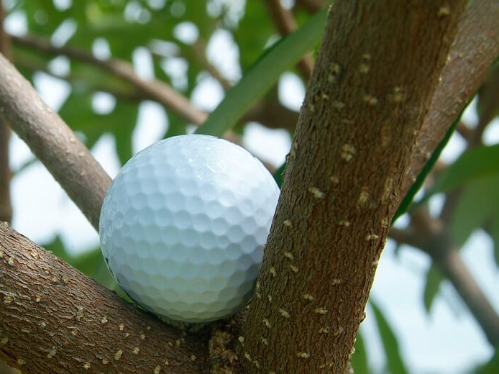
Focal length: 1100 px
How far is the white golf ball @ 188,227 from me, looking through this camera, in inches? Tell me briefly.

Roughly 9.9 inches.

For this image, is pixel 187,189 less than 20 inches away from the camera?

Yes

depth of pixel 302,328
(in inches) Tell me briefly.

Roughly 9.3 inches from the viewpoint.

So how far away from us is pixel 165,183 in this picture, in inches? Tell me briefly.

Close to 10.0 inches.

